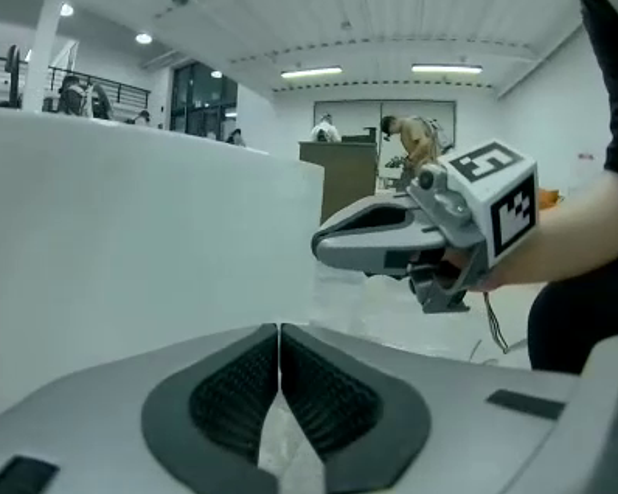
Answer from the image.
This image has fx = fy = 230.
**Question:** Okay, the spot at 378,44 versus the spot at 227,3: which one's closer to the camera?
**Answer:** the spot at 227,3

**Question:** Is the spot at 292,114 farther from the camera than the spot at 430,13, or is it the other way around?
**Answer:** the spot at 292,114

**Question:** Which is nearer in depth, the spot at 347,34 or the spot at 455,348?
**Answer:** the spot at 455,348

**Question:** Camera-to-spot at 216,59 range?
**Answer:** about 3.11 meters

**Question:** What is the distance between the spot at 455,348 and the spot at 292,114, measured point to point?
**Answer:** about 5.12 meters

**Question:** Judging from the image, how far is the spot at 430,13 from the spot at 347,34?
**Answer:** about 1.27 meters

